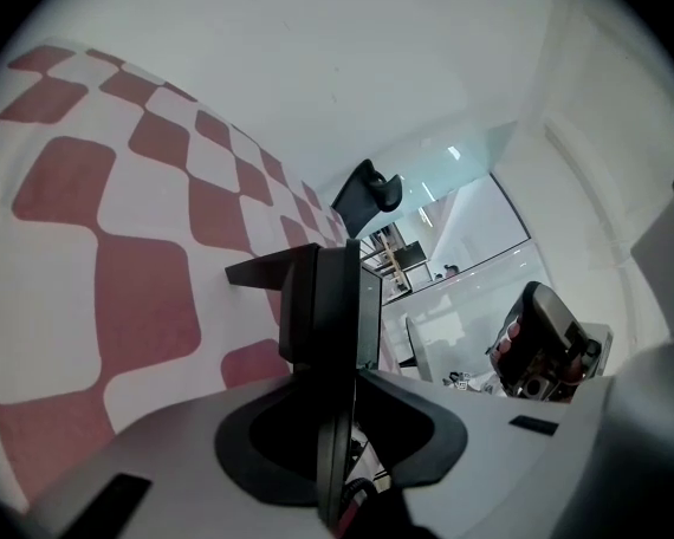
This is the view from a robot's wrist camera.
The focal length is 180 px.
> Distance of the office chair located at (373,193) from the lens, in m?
0.951m
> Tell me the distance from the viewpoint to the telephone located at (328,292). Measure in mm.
94mm
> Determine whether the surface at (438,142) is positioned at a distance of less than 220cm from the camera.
yes
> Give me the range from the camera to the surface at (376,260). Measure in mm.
3297mm
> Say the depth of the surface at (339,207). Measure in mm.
861mm
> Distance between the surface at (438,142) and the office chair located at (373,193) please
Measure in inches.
28.5in
